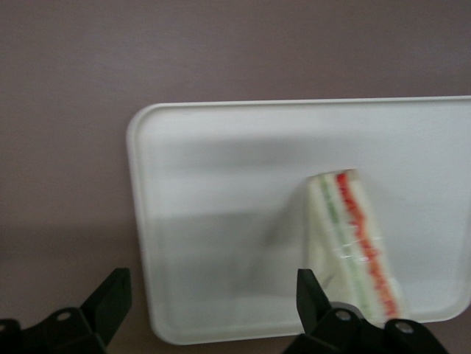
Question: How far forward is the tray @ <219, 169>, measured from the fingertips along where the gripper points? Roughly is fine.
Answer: ~0.13 meters

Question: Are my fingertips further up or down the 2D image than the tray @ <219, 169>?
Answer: down

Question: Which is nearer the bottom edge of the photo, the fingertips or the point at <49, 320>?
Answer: the point at <49, 320>

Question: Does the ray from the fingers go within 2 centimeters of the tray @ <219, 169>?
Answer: no

